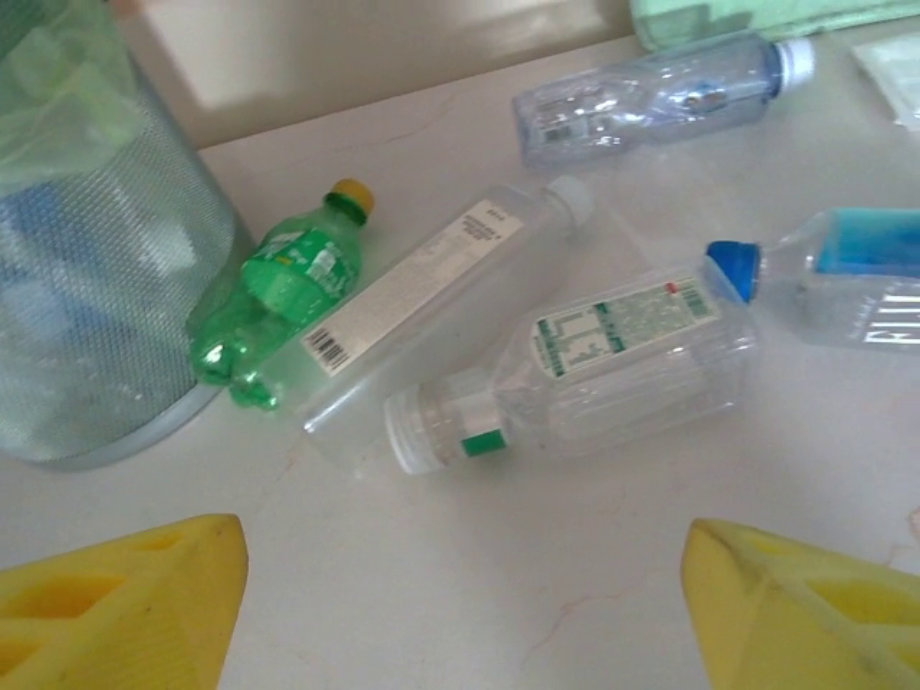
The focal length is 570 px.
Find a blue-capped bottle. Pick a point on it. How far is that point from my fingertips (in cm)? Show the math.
Where the fingertips would meet: at (465, 547), depth ~ 9.4 cm
Blue-capped bottle: at (850, 281), depth ~ 23.4 cm
Ahead = object depth - fingertip depth = 23.4 - 9.4 = 14.0 cm
Right of the fingertips ~ 16.3 cm
Down from the fingertips ~ -6.0 cm
Straight-line distance = sqrt(ahead**2 + right**2 + down**2) = sqrt(14.0**2 + 16.3**2 + (-6.0)**2) = 22.3 cm
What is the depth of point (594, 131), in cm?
35.8
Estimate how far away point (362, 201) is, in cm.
37.1
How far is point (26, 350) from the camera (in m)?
0.27
